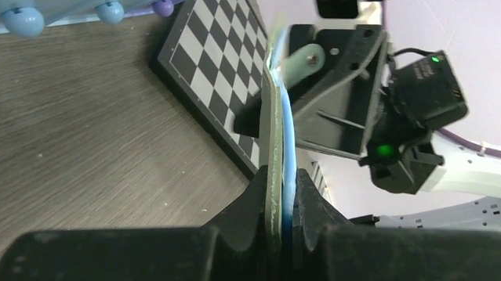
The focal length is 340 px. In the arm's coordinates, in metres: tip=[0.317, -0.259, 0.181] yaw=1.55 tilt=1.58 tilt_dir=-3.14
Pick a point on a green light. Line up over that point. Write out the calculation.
Green light: pixel (385, 149)
Spot straight below the gripper: (30, 240)
Error right in the picture ≈ 0.179 m
Error up in the picture ≈ 0.132 m
Picture right, in the arm's axes = (cos(yaw), sin(yaw)) = (cos(1.55), sin(1.55)) = (0.021, 1.000)
Picture up, in the arm's axes = (-sin(yaw), cos(yaw)) = (-1.000, 0.021)
Move = error right · picture right + error up · picture up = 0.179 · (0.021, 1.000) + 0.132 · (-1.000, 0.021) = (-0.128, 0.182) m
Target = tip + move = (0.317, -0.259) + (-0.128, 0.182) = (0.189, -0.077) m
Distance to move = √((-0.128)² + 0.182²) = 0.223 m
Lined up to begin with (within 0.02 m)? 0.223 ≥ 0.02, so no
